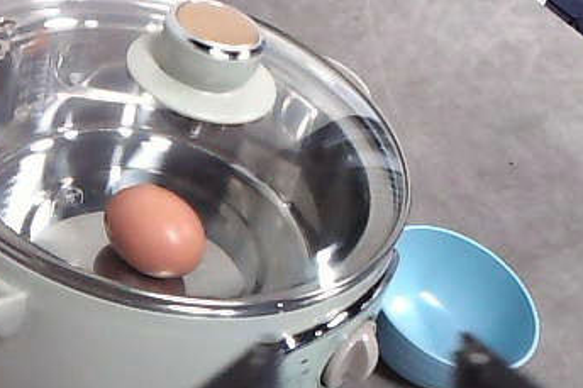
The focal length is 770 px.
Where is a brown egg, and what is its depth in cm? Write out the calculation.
Position in the image: (156, 231)
Opposite edges: (117, 194), (194, 270)
Apparent size = sqrt((194 - 117)^2 + (270 - 194)^2) = 108 px
Physical size: about 5.5 cm
Distance = focal length * physical size / apparent size = 770 * 5.5 / 108 = 39.2 cm
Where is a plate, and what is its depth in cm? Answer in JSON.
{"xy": [453, 304], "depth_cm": 52.7}
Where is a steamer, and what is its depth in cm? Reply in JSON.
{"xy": [117, 304], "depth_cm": 28.6}
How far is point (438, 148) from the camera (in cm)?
70.9
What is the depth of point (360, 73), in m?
0.76
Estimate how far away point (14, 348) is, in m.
0.30
